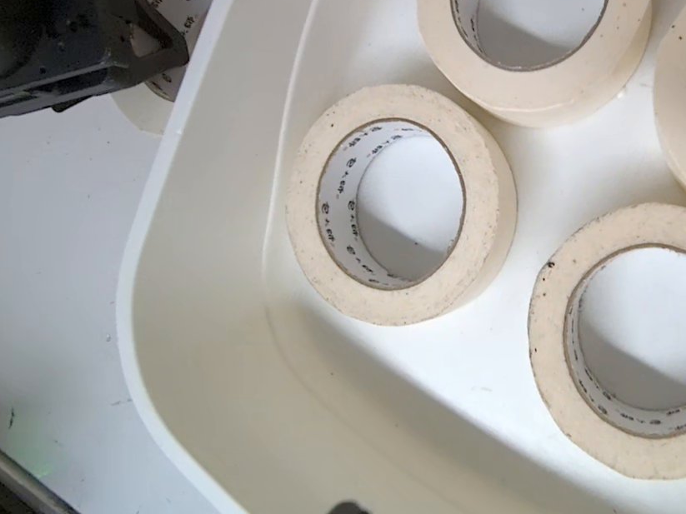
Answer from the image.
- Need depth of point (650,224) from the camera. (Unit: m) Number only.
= 0.223
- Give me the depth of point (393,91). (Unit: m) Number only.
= 0.285
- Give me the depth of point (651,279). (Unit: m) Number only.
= 0.255
